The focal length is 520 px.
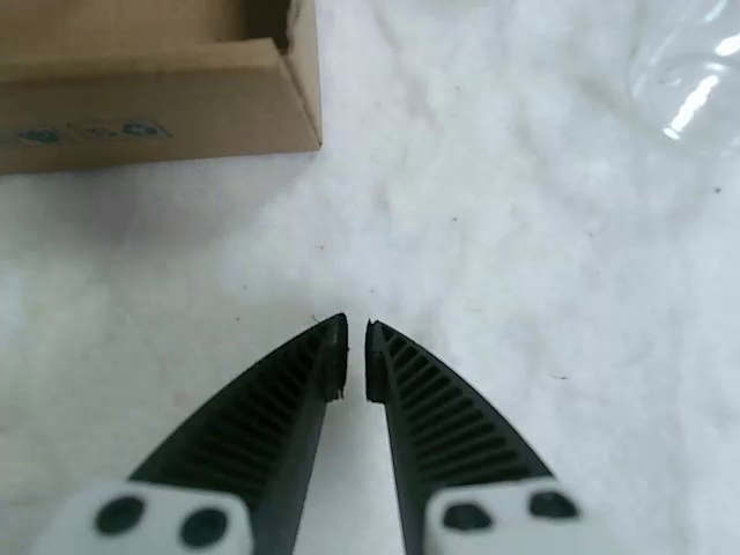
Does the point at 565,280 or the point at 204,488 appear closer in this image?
the point at 204,488

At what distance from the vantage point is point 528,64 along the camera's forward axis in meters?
0.163

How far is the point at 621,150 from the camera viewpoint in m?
0.157

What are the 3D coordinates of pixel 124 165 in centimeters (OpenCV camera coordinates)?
(-7.4, -3.2, 16.3)

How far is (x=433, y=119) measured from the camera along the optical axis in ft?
0.530

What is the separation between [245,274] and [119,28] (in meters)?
0.091

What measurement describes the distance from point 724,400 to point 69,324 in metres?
0.190

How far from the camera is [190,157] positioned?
0.159 meters

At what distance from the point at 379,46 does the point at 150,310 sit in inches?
4.25

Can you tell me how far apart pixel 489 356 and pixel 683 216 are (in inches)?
2.73

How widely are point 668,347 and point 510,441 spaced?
8.2cm

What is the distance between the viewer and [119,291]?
16.1cm

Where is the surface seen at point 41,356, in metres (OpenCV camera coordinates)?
(-0.098, 0.026, 0.160)

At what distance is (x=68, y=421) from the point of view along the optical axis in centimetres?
15.7

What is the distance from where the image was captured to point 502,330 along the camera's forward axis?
0.152 metres

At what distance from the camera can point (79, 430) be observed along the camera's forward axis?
15.6cm

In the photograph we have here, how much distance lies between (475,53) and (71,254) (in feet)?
0.460

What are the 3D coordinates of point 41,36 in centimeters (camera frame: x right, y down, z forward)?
(-10.5, -7.6, 17.2)

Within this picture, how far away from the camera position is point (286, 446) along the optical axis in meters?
0.091

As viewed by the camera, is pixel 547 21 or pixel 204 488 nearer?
pixel 204 488

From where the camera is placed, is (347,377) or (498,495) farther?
(347,377)
